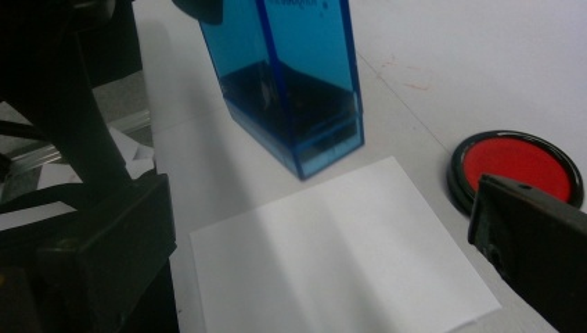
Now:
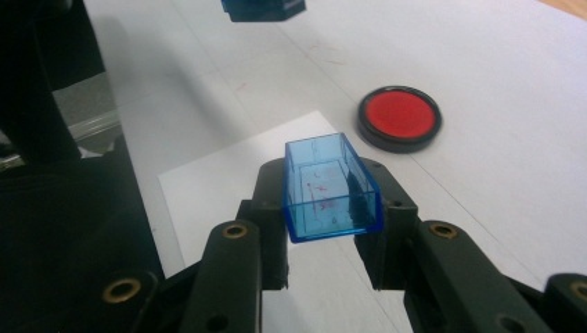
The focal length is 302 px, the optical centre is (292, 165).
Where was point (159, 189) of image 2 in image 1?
[192, 252]
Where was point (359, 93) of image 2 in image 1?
[450, 135]
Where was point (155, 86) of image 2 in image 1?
[197, 110]
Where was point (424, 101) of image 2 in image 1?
[554, 158]
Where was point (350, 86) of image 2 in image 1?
[438, 123]
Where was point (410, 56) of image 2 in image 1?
[521, 80]
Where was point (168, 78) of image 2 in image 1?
[211, 100]
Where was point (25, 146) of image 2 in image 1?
[71, 157]
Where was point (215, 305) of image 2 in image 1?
on the gripper
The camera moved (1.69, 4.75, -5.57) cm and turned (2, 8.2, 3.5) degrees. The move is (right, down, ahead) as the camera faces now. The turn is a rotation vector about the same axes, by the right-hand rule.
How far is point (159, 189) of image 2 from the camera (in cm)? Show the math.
Match in image 1: (192, 252)
Lens distortion: small
With the camera's turn undone = (192, 252) rotated by (-2, -8.2, -3.5) degrees = (146, 277)
Disparity in y = 277 - 189 = 88 px
Pixels from centre = 277 - 165 = 112 px
Depth = (focal length * move down - pixels from centre * move ahead) / disparity = (302 * 4.75 - 112 * (-5.57)) / 88 = (1434.5 - (-623.84)) / 88 = 2058.34 / 88 = 23.4 cm
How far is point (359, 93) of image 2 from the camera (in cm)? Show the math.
Match in image 1: (450, 135)
Lens distortion: small
With the camera's turn undone = (450, 135) rotated by (-2, -8.2, -3.5) degrees = (396, 139)
Disparity in y = 139 - 93 = 46 px
Pixels from centre = 139 - 165 = -26 px
Depth = (focal length * move down - pixels from centre * move ahead) / disparity = (302 * 4.75 - (-26) * (-5.57)) / 46 = (1434.5 - 144.82) / 46 = 1289.68 / 46 = 28.0 cm
